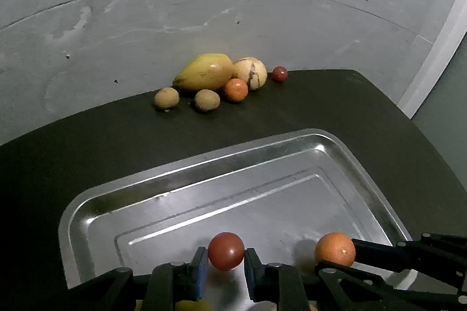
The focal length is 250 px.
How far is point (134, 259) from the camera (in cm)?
18.7
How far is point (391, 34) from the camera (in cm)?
39.9
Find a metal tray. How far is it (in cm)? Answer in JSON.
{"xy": [281, 191], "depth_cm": 24.3}
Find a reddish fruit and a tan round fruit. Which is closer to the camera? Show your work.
Reddish fruit: pixel (225, 248), depth ≈ 15.6 cm
Tan round fruit: pixel (207, 100), depth ≈ 26.7 cm
Compare the depths: 15.6 < 26.7
Closer: reddish fruit
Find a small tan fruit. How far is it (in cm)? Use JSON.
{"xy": [166, 97], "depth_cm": 26.1}
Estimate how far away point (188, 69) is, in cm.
26.5
